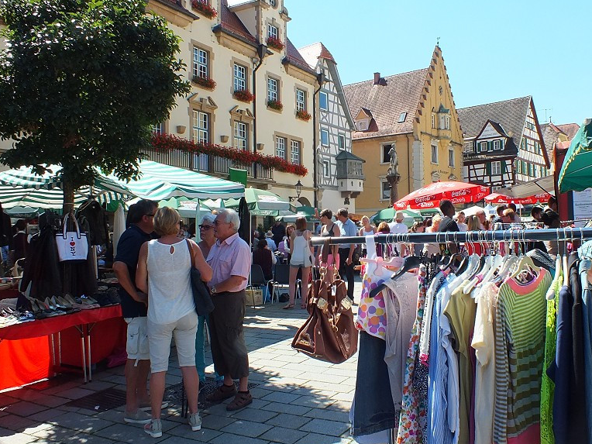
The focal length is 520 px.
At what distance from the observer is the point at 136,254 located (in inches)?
179

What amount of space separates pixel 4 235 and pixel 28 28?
2.79m

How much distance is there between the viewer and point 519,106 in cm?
4538

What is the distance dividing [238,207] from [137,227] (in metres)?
7.47

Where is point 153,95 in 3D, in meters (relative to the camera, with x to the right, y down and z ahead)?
(-1.72, -1.54, 6.52)

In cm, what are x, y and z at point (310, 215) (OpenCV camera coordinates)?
(67, -31, 2320)

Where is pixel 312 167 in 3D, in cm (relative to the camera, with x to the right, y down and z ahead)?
(96, -299, 2854)

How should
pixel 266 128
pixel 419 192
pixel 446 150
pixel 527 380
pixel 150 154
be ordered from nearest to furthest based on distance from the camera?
1. pixel 527 380
2. pixel 419 192
3. pixel 150 154
4. pixel 266 128
5. pixel 446 150

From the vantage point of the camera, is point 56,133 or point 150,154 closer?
point 56,133

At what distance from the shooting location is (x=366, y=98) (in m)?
42.0

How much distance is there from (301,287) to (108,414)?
21.6 feet

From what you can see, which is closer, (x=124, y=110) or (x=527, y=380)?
(x=527, y=380)

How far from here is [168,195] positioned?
789 cm

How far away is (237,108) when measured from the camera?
931 inches

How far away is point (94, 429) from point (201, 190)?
4.30m

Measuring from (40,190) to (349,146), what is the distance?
25360 mm

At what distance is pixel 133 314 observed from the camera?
451 centimetres

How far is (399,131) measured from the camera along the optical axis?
3739cm

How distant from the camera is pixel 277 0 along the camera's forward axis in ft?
86.7

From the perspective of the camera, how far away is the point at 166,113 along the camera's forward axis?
22.8 ft

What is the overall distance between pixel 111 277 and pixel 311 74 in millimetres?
22456

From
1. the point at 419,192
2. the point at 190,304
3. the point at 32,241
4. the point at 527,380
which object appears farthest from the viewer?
the point at 419,192

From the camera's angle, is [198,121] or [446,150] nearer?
[198,121]
